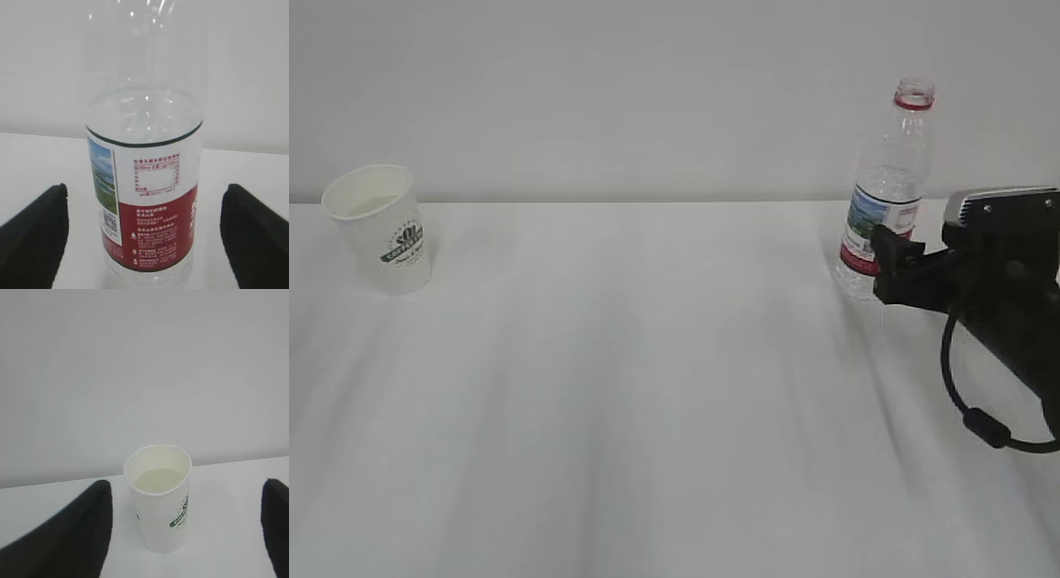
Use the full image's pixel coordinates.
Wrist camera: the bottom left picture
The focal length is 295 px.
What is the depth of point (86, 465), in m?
0.52
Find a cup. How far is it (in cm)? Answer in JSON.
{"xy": [158, 496], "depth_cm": 30.5}
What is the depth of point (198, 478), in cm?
50.2
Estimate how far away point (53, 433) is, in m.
0.48
